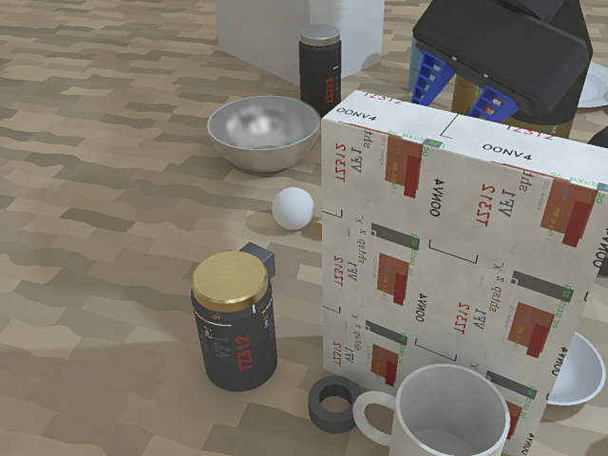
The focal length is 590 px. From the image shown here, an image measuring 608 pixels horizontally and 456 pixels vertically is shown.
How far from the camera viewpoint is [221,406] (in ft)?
1.91

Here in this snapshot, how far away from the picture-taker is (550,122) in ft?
2.26

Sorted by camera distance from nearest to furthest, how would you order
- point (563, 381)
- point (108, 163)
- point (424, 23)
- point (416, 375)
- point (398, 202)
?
point (398, 202)
point (416, 375)
point (424, 23)
point (563, 381)
point (108, 163)

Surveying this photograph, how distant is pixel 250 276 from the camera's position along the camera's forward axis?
0.54 metres

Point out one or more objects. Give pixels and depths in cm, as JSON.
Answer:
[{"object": "mug", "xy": [441, 414], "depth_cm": 53.4}, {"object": "ball", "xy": [293, 208], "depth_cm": 75.9}, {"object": "jar", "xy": [320, 66], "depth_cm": 97.3}]

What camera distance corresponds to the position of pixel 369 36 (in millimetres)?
1172

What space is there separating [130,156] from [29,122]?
0.25 m

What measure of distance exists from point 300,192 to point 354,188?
1.052 ft

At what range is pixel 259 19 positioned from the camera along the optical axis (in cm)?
115.2

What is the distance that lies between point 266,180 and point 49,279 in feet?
1.10

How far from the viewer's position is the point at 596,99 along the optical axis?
3.473 ft

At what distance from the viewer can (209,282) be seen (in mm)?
530

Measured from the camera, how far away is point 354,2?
3.614ft

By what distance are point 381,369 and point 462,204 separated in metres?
0.22

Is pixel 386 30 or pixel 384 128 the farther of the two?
pixel 386 30

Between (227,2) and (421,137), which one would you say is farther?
(227,2)

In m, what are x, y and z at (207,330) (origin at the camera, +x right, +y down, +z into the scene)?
(-0.088, 0.094, 0.538)

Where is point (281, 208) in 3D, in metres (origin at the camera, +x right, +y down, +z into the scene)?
(-0.029, -0.025, 0.763)
